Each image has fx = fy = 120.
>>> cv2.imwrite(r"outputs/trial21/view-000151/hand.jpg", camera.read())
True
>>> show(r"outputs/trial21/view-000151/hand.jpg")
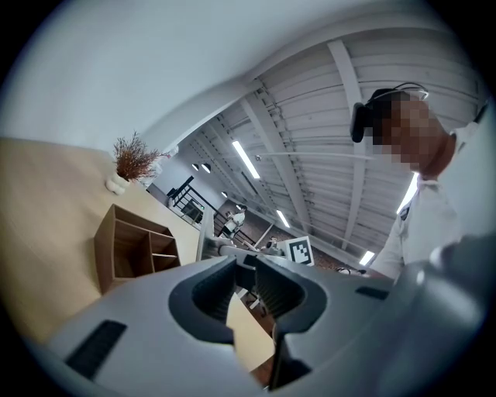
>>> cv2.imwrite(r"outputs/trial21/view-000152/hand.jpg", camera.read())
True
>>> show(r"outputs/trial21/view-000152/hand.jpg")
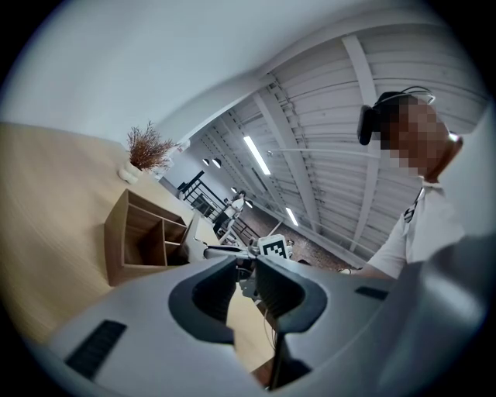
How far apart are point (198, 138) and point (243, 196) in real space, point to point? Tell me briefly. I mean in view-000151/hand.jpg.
Estimated: 2.91m.

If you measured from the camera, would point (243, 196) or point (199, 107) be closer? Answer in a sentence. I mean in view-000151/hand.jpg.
Pretty sure it's point (199, 107).

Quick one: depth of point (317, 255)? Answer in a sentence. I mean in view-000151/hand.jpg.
Point (317, 255) sits about 3.75m away.

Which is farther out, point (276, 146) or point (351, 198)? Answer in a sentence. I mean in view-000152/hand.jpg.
That's point (276, 146).

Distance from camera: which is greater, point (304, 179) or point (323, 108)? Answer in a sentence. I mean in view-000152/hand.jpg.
The more distant is point (304, 179).

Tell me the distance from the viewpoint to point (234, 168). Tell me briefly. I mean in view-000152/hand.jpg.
About 4.55m.

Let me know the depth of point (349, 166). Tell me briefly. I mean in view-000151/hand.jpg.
Approximately 1.62m.

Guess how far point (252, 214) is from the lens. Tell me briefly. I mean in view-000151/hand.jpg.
Looks like 4.95m.

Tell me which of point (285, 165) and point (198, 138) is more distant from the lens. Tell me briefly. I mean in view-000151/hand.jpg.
Probably point (198, 138).

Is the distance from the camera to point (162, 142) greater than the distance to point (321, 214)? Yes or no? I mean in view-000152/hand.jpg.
no

